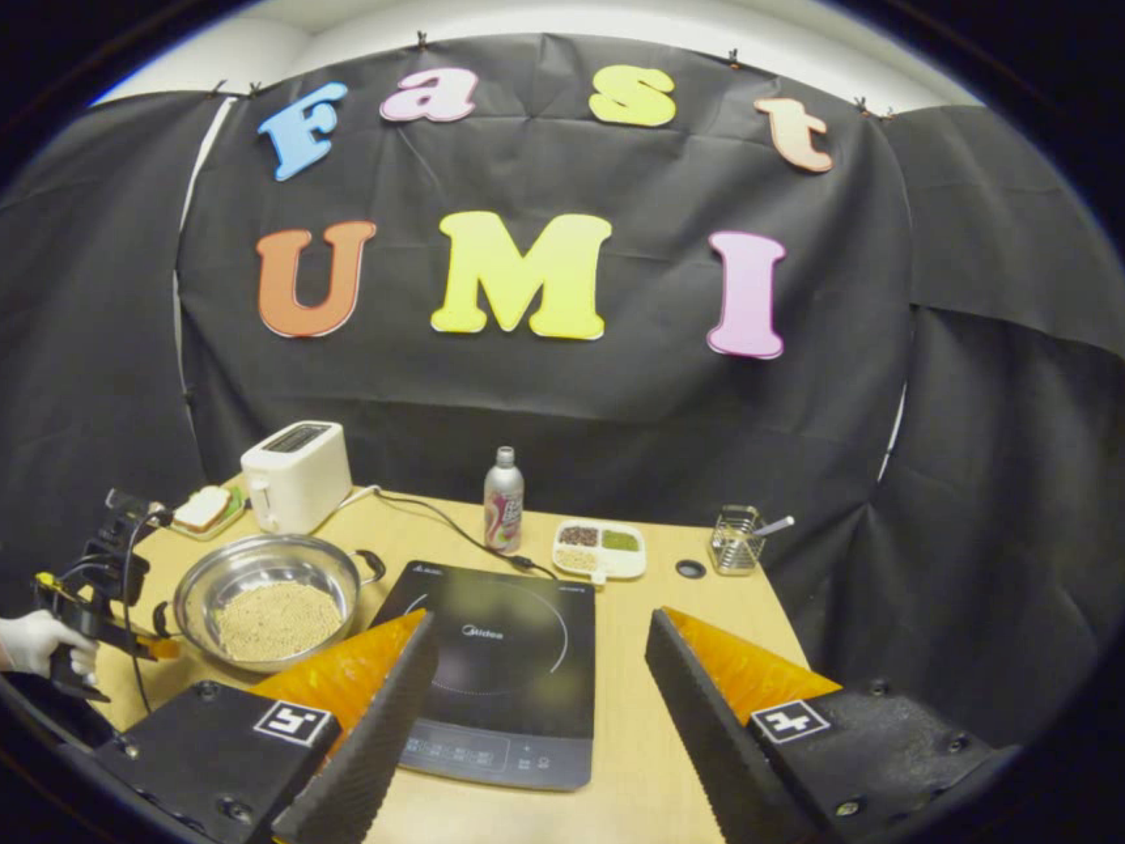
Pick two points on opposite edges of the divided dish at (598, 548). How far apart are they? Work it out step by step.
Real size ≈ 16.4 cm
Edge pixels: (552, 552), (648, 552)
Size in the image = 648 − 552 = 96 px
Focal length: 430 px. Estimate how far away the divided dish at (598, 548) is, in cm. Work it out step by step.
Distance from the camera = focal length × real size / size in the image = 430 × 16.4 / 96 = 73.5 cm
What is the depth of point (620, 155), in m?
0.677
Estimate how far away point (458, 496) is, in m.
0.952
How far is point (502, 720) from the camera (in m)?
0.326
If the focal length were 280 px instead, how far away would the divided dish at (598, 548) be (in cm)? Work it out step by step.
Distance from the camera = focal length × real size / size in the image = 280 × 16.4 / 96 = 47.8 cm
